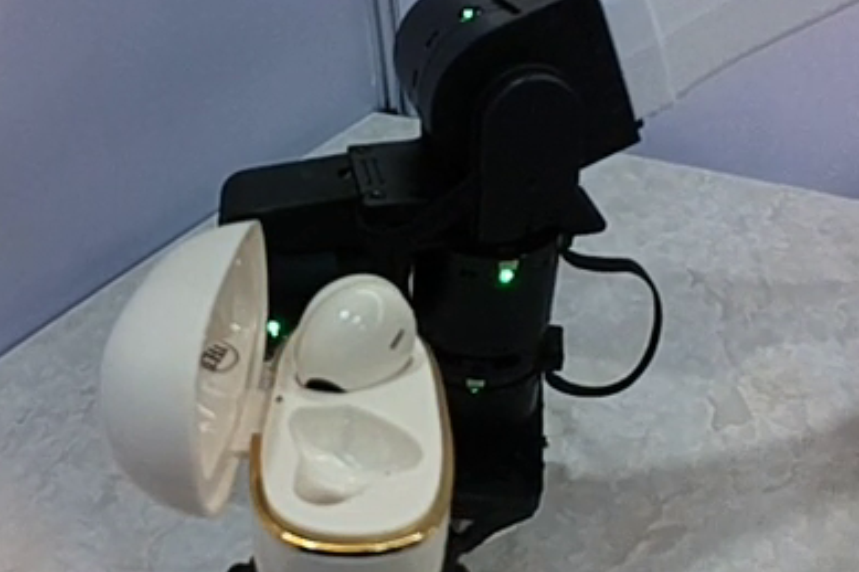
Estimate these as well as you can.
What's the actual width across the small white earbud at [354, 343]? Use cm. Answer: 1.5 centimetres
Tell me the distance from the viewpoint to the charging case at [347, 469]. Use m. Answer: 0.079 metres
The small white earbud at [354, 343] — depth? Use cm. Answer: 9.2 centimetres
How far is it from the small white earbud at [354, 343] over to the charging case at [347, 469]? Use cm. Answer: 1.8 centimetres
